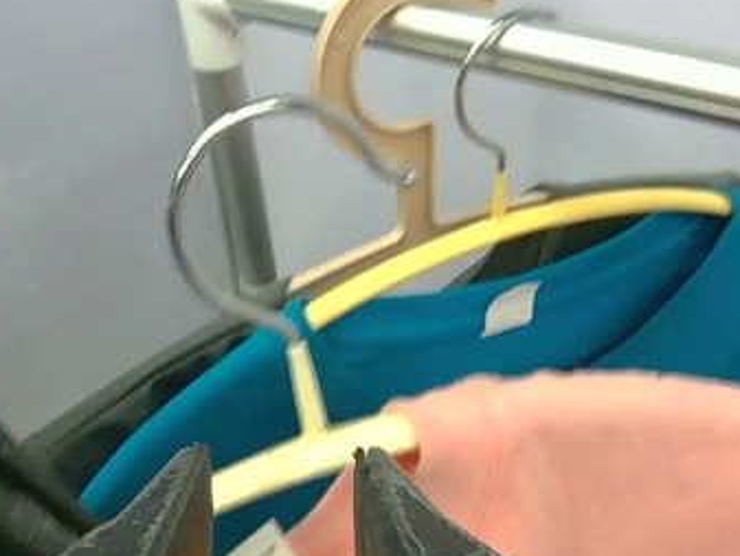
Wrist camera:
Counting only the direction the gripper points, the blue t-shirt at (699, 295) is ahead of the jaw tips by 20 cm.
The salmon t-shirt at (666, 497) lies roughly 14 cm from the fingertips.
